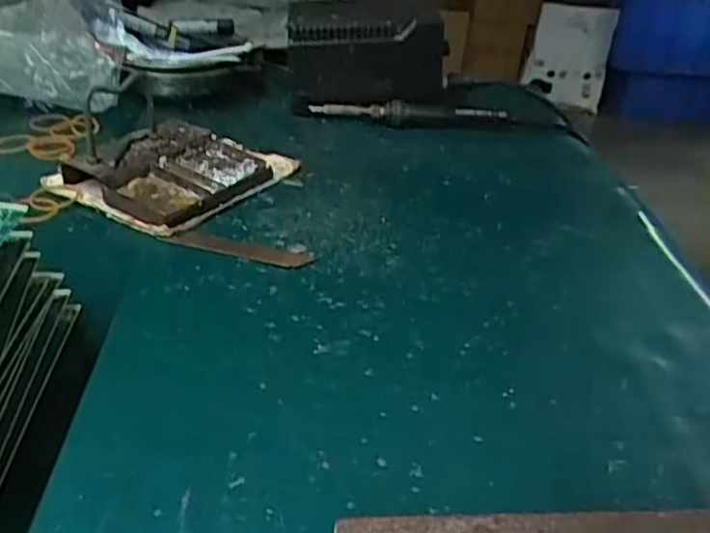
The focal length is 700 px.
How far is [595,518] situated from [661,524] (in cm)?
2.3

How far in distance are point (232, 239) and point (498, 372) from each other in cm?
19.7

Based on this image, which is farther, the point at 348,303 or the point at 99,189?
the point at 99,189

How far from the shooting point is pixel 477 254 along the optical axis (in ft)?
1.519

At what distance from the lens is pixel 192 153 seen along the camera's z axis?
0.540m

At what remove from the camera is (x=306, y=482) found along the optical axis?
0.289 metres

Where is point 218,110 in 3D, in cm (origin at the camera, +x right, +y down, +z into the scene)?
(-12.9, -14.7, 66.1)

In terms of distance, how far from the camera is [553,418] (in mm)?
333

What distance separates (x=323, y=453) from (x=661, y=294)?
0.815 feet

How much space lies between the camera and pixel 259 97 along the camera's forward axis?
2.319 feet

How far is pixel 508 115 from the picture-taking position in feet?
2.189

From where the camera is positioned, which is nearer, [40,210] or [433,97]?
[40,210]

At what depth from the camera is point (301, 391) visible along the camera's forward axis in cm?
33.7

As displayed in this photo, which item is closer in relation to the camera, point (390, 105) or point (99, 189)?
point (99, 189)

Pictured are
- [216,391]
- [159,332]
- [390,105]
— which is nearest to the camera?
[216,391]

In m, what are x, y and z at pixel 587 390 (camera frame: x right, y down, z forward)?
(0.116, 0.062, 0.349)

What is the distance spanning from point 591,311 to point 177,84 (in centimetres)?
42.2

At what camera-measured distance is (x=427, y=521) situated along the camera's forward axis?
23.8cm

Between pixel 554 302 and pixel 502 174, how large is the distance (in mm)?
181

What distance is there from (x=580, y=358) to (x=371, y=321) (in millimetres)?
113

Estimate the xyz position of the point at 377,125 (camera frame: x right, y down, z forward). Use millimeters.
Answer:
(21, -134, 662)

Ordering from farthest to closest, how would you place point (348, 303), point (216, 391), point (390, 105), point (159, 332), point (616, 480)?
point (390, 105), point (348, 303), point (159, 332), point (216, 391), point (616, 480)

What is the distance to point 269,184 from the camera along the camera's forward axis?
52.6 centimetres
